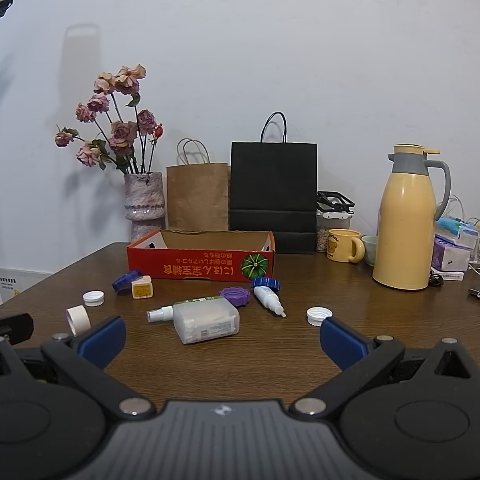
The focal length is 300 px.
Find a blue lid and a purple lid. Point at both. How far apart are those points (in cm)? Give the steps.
Blue lid: at (123, 283), depth: about 54.9 cm
Purple lid: at (237, 295), depth: about 52.3 cm
Offset across the image: about 21.7 cm
Depth offset = 54.9 - 52.3 = 2.6 cm
Distance = sqrt(offset across the image^2 + depth offset^2) = sqrt(21.7^2 + 2.6^2) = 21.9 cm
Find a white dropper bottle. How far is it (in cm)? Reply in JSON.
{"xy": [264, 294], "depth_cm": 51.6}
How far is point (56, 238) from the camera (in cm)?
110.4
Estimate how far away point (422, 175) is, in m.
0.516
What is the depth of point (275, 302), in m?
0.487
